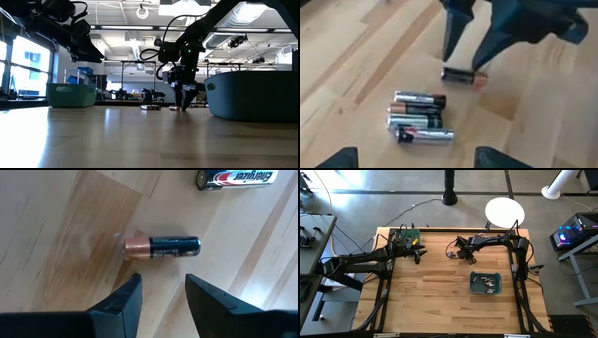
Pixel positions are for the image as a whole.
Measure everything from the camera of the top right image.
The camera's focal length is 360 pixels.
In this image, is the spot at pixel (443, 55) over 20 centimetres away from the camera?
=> yes
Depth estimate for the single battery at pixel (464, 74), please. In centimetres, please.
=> around 38.9 centimetres
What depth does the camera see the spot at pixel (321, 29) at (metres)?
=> around 0.399 metres
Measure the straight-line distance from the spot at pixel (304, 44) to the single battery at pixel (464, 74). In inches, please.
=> around 6.8 inches
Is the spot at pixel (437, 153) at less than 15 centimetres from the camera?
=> no
